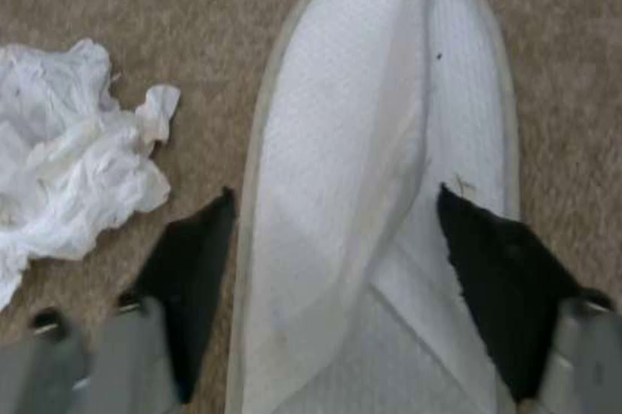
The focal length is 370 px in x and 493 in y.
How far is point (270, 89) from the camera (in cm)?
16.9
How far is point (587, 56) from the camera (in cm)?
17.7
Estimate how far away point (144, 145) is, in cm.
17.1
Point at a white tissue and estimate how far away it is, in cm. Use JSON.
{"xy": [59, 168], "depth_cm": 15.7}
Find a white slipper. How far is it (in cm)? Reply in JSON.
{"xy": [358, 356], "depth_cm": 11.9}
